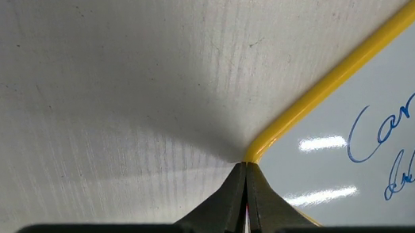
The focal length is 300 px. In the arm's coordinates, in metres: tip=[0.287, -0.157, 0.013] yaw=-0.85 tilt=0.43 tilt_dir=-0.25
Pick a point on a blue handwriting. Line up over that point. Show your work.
Blue handwriting: at (412, 163)
Going straight down, the gripper lands at: (235, 169)
Error right in the picture ≈ 0.125 m
Error up in the picture ≈ -0.032 m
Picture right, in the arm's axes = (cos(yaw), sin(yaw)) = (cos(-0.85), sin(-0.85)) = (0.660, -0.751)
Picture up, in the arm's axes = (-sin(yaw), cos(yaw)) = (0.751, 0.660)
Move = error right × picture right + error up × picture up = 0.125 × (0.660, -0.751) + (-0.032) × (0.751, 0.660) = (0.058, -0.115) m
Target = tip + move = (0.287, -0.157) + (0.058, -0.115) = (0.345, -0.272) m
Distance to move = √(0.058² + (-0.115)²) = 0.129 m
Lined up before the move (within 0.02 m)? 0.129 ≥ 0.02, so no
